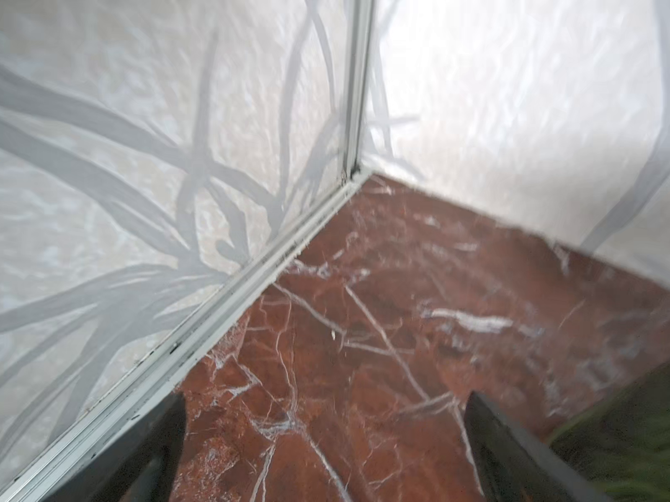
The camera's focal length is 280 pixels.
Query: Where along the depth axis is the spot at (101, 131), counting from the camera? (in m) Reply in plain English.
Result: The spot at (101, 131) has a depth from the camera of 0.20 metres.
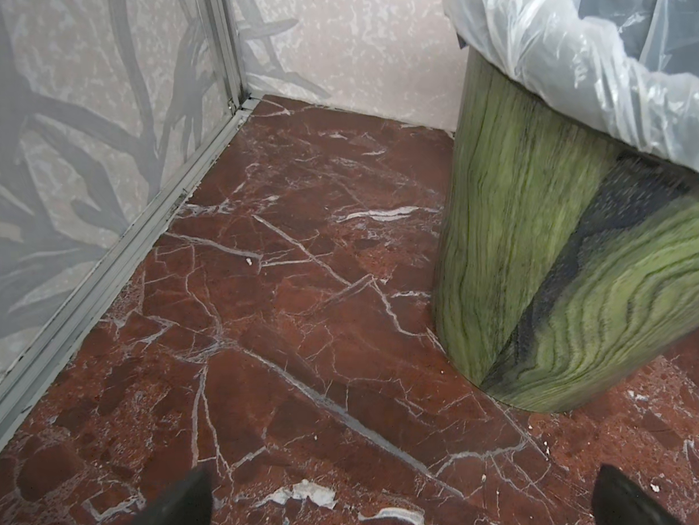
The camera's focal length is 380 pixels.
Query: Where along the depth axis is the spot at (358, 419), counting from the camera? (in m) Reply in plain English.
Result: The spot at (358, 419) has a depth from the camera of 0.31 metres.
